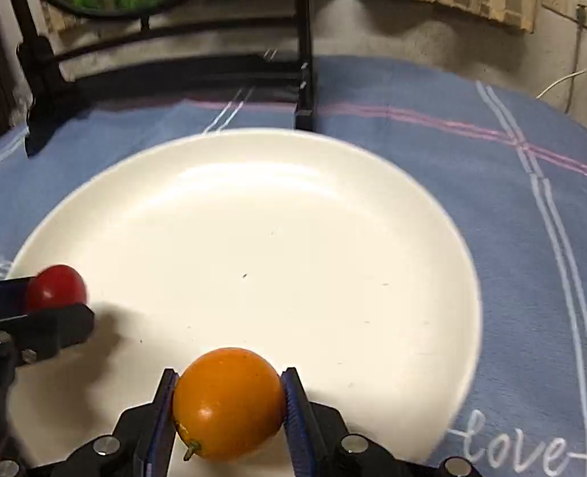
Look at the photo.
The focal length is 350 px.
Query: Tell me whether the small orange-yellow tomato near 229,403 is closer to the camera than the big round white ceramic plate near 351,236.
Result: yes
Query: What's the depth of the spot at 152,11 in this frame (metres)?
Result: 0.299 metres
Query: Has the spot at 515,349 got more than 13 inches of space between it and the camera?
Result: no
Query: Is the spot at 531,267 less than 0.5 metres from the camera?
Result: yes
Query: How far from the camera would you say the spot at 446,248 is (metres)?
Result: 0.173 metres
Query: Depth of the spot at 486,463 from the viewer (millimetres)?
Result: 117 millimetres
